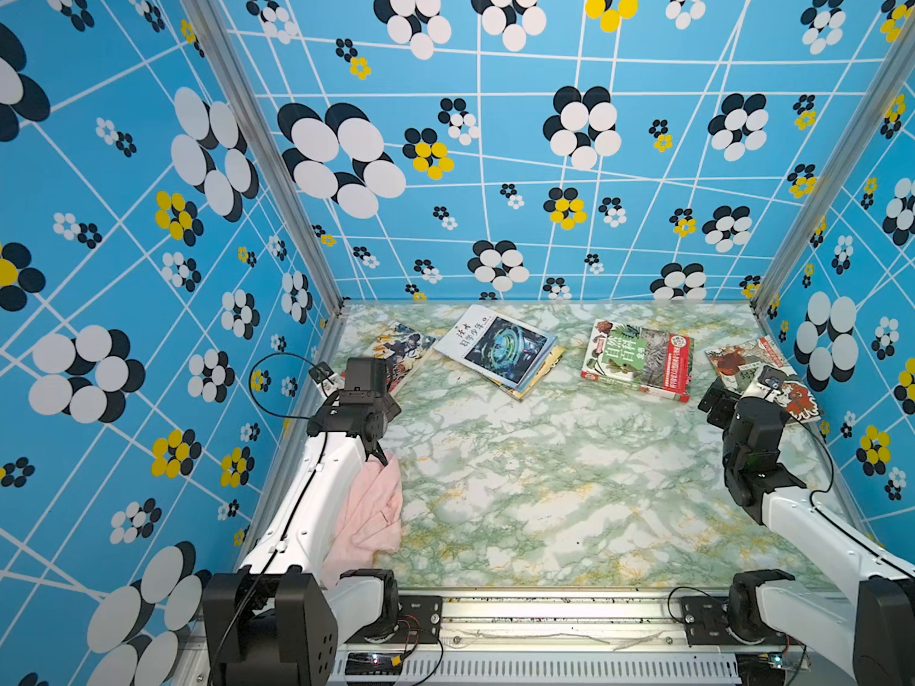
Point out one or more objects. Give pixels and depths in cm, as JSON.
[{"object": "yellow Chinese history picture book", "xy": [519, 394], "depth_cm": 102.8}, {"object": "white book with galaxy cover", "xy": [509, 352], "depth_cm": 110.0}]
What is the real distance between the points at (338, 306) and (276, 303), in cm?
25.6
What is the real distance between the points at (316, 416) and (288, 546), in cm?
18.3
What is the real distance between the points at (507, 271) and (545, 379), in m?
0.319
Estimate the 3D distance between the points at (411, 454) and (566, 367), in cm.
41.0
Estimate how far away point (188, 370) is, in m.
0.734
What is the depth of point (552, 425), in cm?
98.8
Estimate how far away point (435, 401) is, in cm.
103.2
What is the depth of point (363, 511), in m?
0.838
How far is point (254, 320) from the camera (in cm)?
91.0
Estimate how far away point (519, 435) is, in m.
0.978
